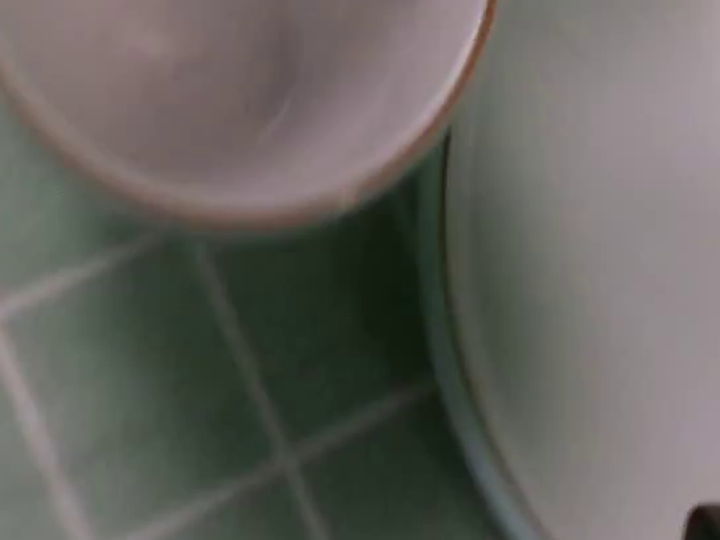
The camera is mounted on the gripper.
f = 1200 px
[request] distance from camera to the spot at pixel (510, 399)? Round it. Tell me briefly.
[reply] Maybe 22 cm.
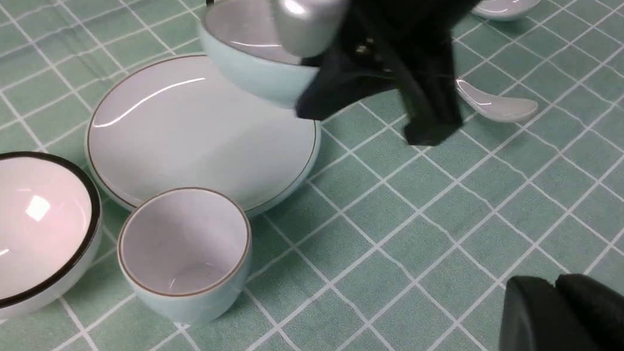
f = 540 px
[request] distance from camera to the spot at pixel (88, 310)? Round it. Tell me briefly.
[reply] Maybe 36 cm.
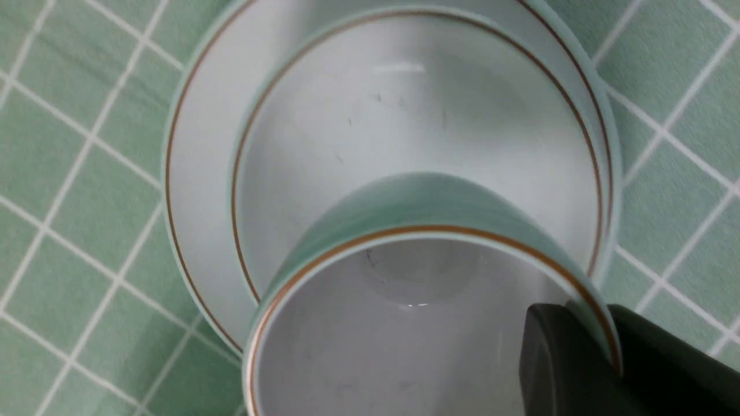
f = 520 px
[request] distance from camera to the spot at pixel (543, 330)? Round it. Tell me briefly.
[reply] Maybe 10 cm.
